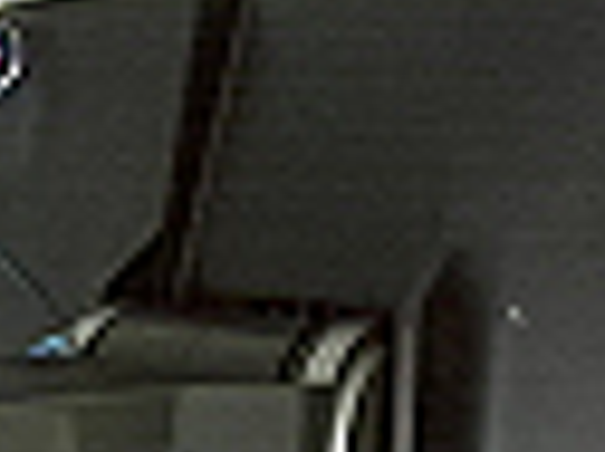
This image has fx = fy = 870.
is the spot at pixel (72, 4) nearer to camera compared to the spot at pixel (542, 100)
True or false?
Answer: false
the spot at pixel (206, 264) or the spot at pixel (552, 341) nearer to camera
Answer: the spot at pixel (552, 341)
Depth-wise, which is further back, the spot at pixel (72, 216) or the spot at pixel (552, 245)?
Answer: the spot at pixel (72, 216)
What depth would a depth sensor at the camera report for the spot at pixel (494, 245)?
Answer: 45 cm
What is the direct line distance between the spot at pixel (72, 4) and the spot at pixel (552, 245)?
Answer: 41 cm
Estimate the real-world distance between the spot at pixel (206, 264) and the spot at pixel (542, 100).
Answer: 25 cm
